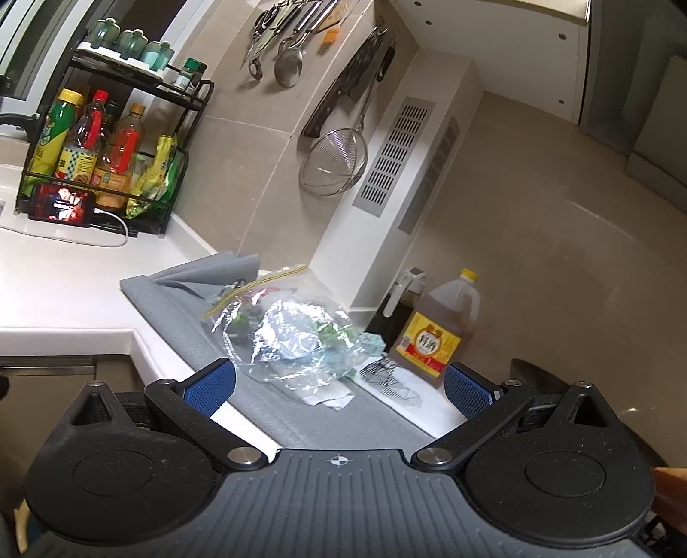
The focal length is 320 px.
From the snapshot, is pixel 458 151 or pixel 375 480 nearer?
pixel 375 480

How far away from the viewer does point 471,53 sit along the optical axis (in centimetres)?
56.0

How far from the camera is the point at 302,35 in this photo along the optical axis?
0.517m

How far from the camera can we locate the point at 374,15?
493 mm

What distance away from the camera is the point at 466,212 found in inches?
28.59

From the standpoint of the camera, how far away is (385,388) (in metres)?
0.525

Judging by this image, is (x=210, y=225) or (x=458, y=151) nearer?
(x=210, y=225)

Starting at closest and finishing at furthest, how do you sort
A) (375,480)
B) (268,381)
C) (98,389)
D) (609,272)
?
(375,480) → (98,389) → (268,381) → (609,272)

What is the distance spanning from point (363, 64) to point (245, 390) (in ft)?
2.024

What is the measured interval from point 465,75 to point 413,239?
1.427 feet

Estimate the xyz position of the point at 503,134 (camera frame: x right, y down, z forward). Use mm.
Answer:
(410, -385, 674)

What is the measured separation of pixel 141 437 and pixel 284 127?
60.5cm

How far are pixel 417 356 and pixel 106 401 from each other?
63.9cm

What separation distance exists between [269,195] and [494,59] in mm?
592

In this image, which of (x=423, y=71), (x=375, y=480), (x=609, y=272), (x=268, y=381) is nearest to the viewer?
(x=375, y=480)

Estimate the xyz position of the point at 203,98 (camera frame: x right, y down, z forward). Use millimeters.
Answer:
(-362, -495, 686)

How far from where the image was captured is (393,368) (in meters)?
0.596

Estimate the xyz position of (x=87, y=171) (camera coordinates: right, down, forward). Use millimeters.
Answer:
(-554, -250, 506)

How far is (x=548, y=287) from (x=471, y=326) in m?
0.212

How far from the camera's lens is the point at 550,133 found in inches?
23.96

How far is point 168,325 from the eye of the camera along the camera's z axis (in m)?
0.378

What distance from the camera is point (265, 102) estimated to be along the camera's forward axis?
0.591m

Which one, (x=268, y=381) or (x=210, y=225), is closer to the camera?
(x=268, y=381)
